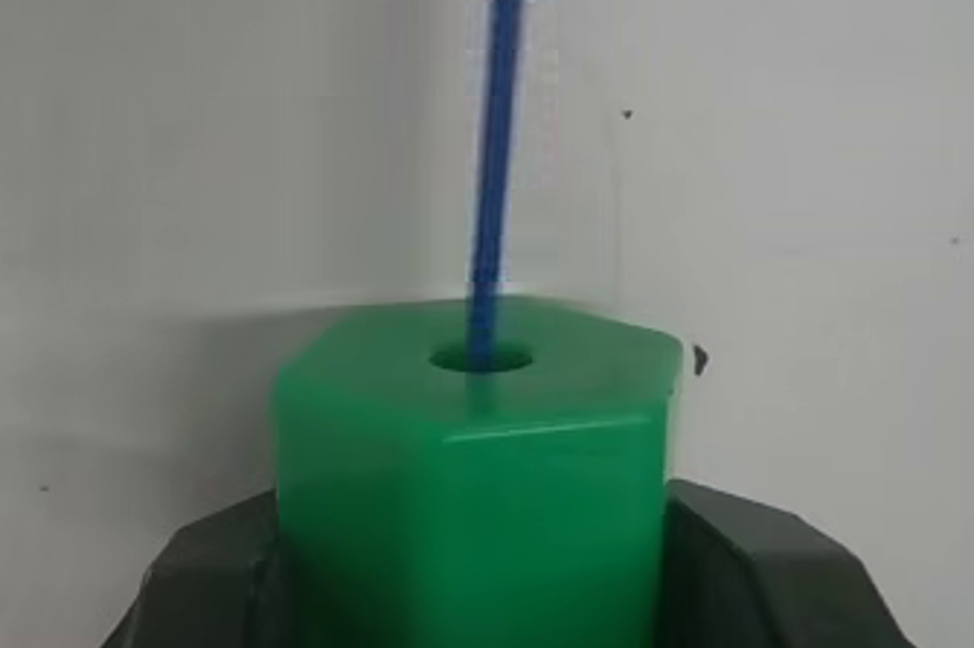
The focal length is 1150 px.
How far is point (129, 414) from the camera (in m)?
0.103
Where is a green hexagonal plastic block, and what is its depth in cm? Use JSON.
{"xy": [472, 515], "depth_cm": 7.7}
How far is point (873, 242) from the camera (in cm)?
10.8
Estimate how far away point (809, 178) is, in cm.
10.5
